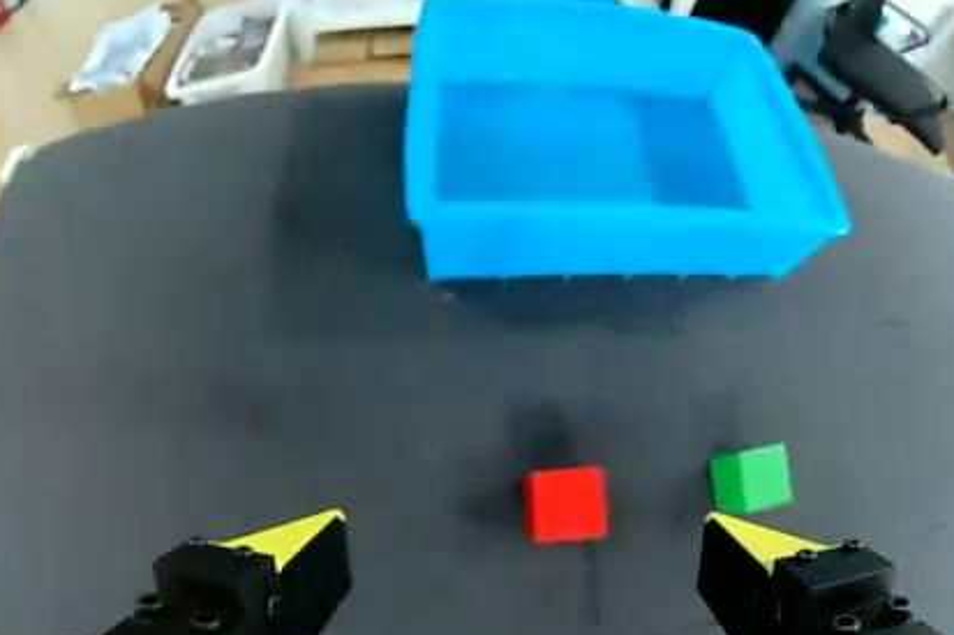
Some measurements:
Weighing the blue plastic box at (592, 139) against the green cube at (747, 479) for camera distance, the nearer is the green cube.
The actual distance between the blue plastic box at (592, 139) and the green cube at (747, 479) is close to 8.8 in.
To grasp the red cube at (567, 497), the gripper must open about 1.3 in.
